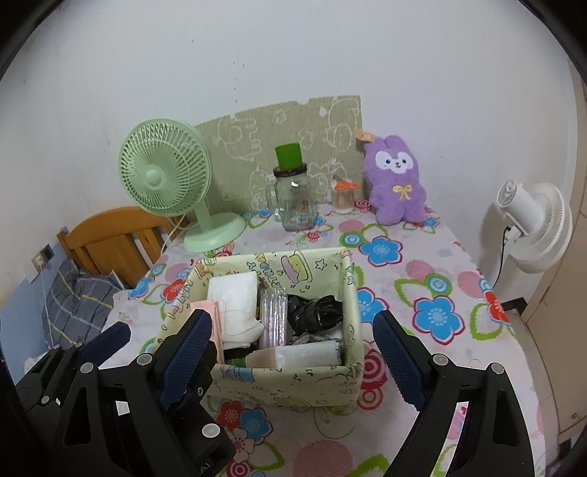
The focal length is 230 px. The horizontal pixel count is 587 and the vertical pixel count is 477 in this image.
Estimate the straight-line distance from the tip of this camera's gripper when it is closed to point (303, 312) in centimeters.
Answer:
11.6

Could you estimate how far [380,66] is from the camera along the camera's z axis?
378mm

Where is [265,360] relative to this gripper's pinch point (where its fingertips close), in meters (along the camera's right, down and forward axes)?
(-0.027, 0.070, 0.073)

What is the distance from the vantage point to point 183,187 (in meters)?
0.385

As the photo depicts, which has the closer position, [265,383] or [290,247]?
[265,383]

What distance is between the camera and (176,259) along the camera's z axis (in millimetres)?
505

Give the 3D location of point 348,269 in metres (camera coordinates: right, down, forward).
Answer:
(0.059, 0.019, 0.228)

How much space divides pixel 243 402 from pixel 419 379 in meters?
0.224

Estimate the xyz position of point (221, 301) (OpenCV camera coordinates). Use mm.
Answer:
(-79, 57, 243)

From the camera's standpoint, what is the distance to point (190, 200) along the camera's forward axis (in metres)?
0.423

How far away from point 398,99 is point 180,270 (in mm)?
665

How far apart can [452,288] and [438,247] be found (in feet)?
0.366

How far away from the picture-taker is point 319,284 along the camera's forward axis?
28.3cm

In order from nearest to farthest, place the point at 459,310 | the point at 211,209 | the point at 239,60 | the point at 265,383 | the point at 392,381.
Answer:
the point at 265,383 < the point at 392,381 < the point at 459,310 < the point at 239,60 < the point at 211,209

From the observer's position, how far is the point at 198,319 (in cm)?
9.9

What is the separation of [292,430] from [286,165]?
1.441ft

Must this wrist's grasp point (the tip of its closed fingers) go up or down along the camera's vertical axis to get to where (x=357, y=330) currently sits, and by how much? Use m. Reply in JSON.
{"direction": "down", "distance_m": 0.027}

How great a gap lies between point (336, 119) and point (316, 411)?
57.5cm

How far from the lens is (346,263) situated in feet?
0.781

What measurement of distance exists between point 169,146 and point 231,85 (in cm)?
26.3

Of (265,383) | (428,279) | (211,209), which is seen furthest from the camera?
(211,209)

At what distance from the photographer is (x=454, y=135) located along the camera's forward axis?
1.451 ft

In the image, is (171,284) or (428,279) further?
(171,284)

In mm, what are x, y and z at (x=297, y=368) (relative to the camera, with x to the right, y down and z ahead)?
(4, 86, 150)

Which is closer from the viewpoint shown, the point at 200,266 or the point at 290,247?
the point at 200,266

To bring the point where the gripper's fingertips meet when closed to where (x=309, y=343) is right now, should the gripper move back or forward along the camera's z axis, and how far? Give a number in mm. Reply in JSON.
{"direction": "forward", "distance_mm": 74}

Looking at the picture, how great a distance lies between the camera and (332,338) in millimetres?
227
